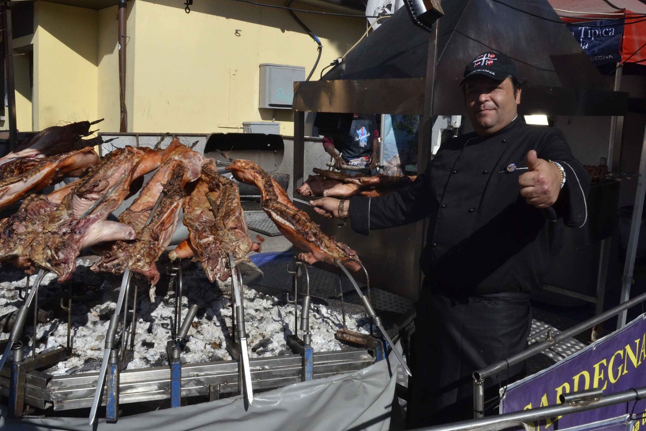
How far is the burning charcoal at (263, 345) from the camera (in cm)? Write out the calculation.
Edge pixels: (250, 349), (271, 340)
Physical size ≈ 14.0 cm
Size in the image = √((271 − 250)² + (349 − 340)²) = 23 px
Focal length ≈ 510 px
Depth = focal length × physical size / size in the image = 510 × 14.0 / 23 = 310.4 cm
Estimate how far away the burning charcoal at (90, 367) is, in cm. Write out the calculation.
Edge pixels: (81, 367), (100, 365)
Physical size ≈ 10.8 cm
Size in the image = √((100 − 81)² + (367 − 365)²) = 19 px
Depth = focal length × physical size / size in the image = 510 × 10.8 / 19 = 289.9 cm
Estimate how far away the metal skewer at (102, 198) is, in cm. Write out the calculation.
Edge pixels: (80, 218), (127, 175)
Physical size ≈ 36.9 cm
Size in the image = √((127 − 80)² + (218 − 175)²) = 64 px
Depth = focal length × physical size / size in the image = 510 × 36.9 / 64 = 294.0 cm
